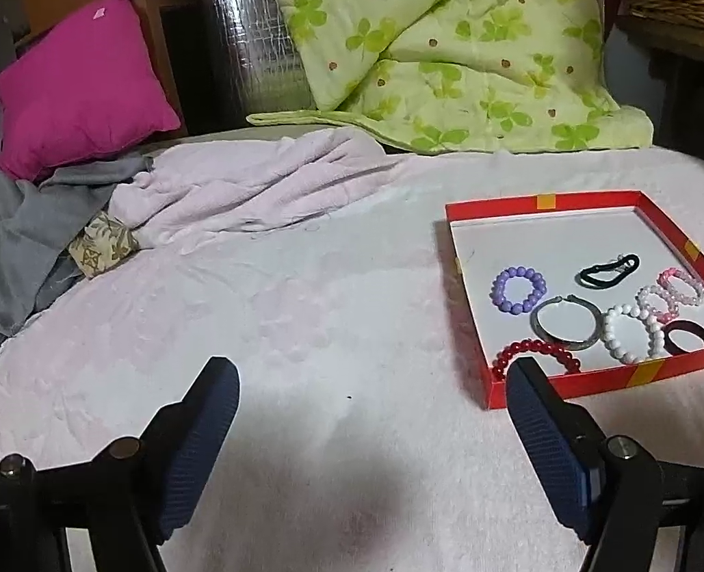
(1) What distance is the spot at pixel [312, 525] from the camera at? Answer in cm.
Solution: roughly 24 cm
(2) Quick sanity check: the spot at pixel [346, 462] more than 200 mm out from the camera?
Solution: yes
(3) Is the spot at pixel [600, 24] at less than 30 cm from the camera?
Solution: no
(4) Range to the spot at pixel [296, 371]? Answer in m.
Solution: roughly 0.35 m
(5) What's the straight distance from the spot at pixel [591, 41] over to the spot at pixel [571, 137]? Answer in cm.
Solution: roughly 34 cm
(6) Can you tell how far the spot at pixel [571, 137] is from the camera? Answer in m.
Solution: roughly 0.65 m
